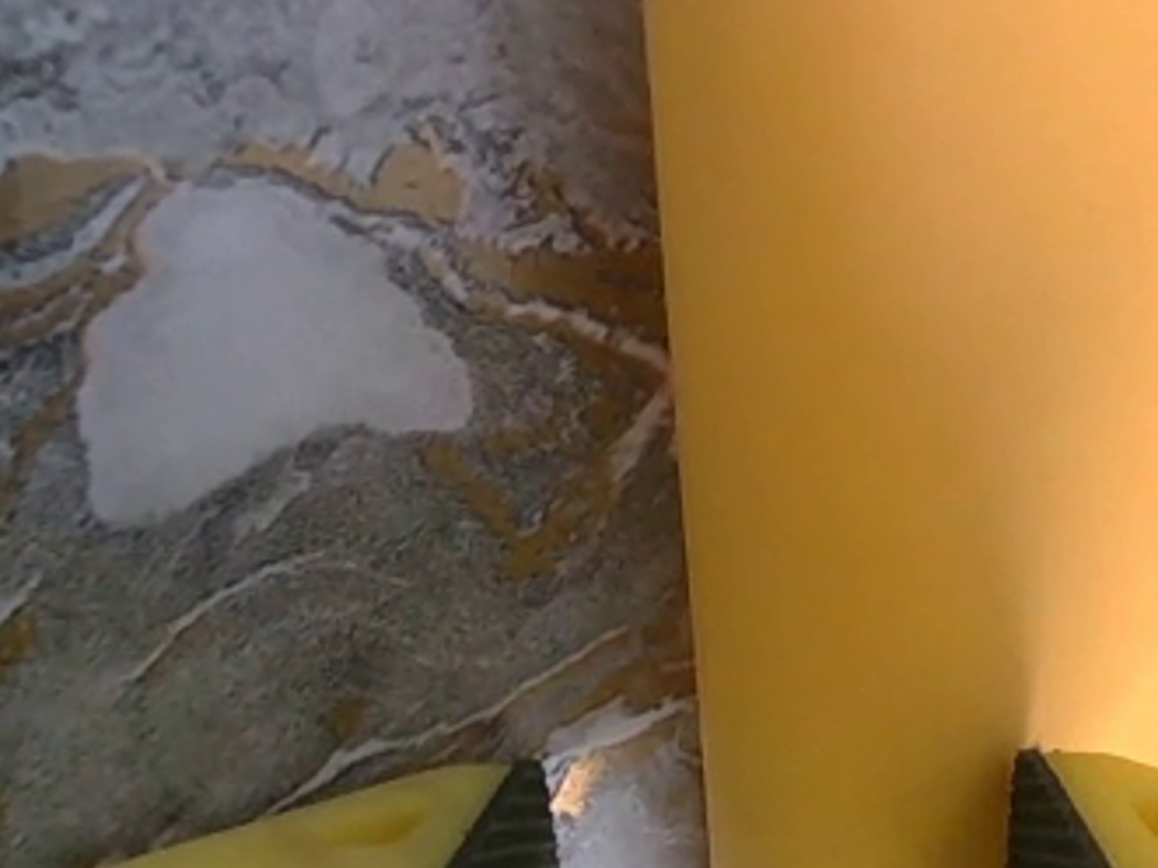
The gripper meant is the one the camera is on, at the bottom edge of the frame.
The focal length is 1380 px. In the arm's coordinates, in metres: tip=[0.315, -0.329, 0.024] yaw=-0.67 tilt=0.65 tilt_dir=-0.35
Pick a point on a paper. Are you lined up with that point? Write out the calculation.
Paper: at (1054, 169)
Where the gripper would land if lowered vertically: (774, 826)
Gap right in the image ≈ 0.018 m
Gap up in the image ≈ 0.043 m
Image right, in the arm's axes = (cos(yaw), sin(yaw)) = (cos(-0.67), sin(-0.67)) = (0.784, -0.621)
Image up, in the arm's axes = (-sin(yaw), cos(yaw)) = (0.621, 0.784)
Move = gap right * image right + gap up * image up = 0.018 * (0.784, -0.621) + 0.043 * (0.621, 0.784) = (0.041, 0.023) m
Target = tip + move = (0.315, -0.329) + (0.041, 0.023) = (0.356, -0.306) m
Length of the move = sqrt(0.041^2 + 0.023^2) = 0.047 m
Lined up (within 0.02 m)? 0.047 >= 0.02, so no
